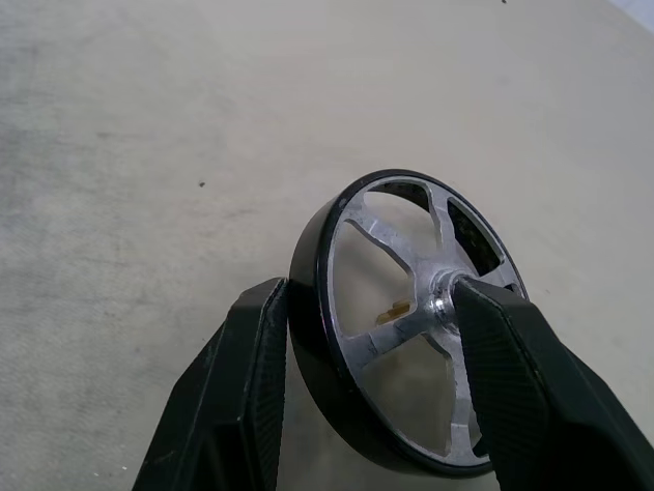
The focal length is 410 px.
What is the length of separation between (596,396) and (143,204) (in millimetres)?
130

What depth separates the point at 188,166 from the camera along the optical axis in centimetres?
14.9

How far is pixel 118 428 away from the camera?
3.80 inches

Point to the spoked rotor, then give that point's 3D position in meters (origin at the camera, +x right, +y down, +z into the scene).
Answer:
(408,320), at (0.021, 0.019, 0.103)

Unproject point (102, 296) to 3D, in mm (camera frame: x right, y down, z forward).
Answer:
(-63, 14, 113)

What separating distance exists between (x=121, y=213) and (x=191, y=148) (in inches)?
1.55

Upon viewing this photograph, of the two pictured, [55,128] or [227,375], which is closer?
[227,375]

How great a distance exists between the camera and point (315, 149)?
17.5 centimetres

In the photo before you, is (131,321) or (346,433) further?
(131,321)

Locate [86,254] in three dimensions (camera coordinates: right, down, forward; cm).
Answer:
(-7.1, 0.3, 11.8)

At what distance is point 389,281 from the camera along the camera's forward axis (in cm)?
13.4

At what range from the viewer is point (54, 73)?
6.07 inches

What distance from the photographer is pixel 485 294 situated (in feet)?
0.273

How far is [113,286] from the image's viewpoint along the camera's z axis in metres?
0.115

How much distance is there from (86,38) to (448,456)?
20.4cm

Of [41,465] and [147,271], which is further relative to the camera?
[147,271]

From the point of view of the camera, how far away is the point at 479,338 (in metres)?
0.082

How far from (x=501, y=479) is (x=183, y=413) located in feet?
0.181
